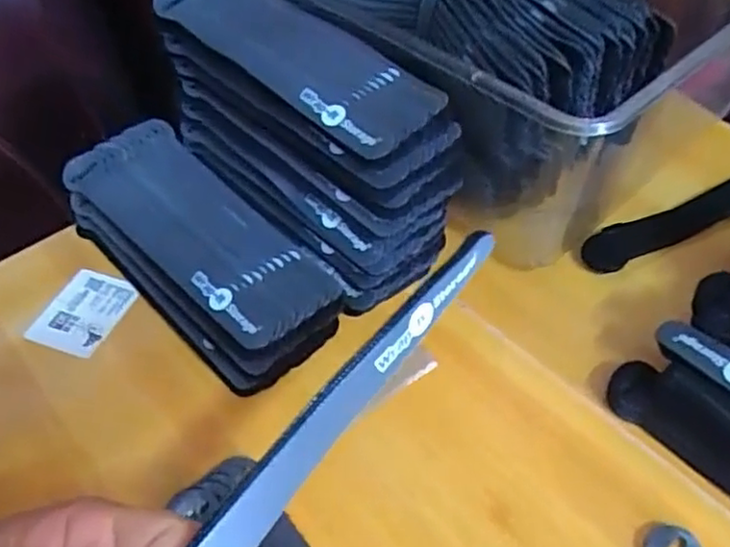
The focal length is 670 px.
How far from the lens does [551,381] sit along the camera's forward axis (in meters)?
0.390

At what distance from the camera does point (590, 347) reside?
0.404m

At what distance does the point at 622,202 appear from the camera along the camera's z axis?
46.3cm

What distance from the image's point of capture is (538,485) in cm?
34.7

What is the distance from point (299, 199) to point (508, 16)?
16.6cm

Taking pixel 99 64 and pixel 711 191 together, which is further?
pixel 99 64

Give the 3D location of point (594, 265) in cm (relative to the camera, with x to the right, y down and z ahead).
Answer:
(15.2, -0.5, 43.8)

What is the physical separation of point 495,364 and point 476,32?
0.193 m

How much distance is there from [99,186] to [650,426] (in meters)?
0.361

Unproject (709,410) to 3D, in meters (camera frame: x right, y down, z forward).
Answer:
(0.175, 0.070, 0.338)

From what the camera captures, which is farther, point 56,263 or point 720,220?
point 56,263

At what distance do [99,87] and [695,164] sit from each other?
1.763ft

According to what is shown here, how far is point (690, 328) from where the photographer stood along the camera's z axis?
357mm

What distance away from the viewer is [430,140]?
0.365 meters

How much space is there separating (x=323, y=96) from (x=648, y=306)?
0.796 feet

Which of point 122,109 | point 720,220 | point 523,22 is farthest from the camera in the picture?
point 122,109

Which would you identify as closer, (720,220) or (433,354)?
(433,354)

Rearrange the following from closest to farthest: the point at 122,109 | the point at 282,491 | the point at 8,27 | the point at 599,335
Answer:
the point at 282,491
the point at 599,335
the point at 8,27
the point at 122,109

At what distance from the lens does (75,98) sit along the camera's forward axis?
648 mm

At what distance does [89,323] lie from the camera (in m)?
0.429

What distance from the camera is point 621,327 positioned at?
0.415 metres

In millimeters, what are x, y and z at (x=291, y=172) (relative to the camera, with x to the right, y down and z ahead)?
(-46, -64, 422)

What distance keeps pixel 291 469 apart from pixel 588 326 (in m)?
0.254
